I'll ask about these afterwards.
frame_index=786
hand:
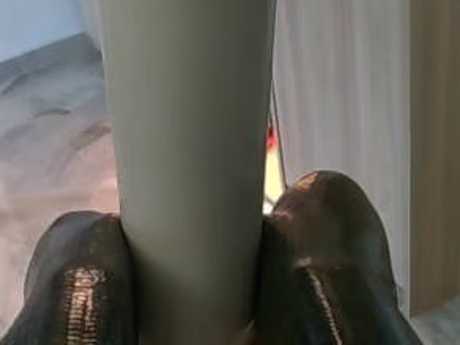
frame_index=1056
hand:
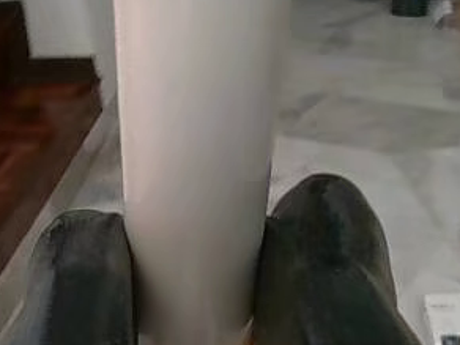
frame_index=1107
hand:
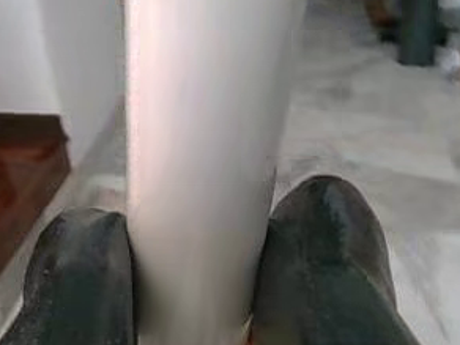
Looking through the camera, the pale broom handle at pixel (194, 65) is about 7.2 centimetres away.
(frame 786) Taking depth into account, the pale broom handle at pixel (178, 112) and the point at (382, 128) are 94.5 centimetres apart.
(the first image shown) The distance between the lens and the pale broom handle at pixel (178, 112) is 7.6 centimetres.
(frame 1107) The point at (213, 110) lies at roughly 7.6 centimetres from the camera.
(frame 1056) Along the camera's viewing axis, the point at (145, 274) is 8.9 centimetres out.
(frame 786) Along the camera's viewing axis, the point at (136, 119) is 7.8 centimetres out.
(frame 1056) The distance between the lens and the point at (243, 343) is 9.9 centimetres.
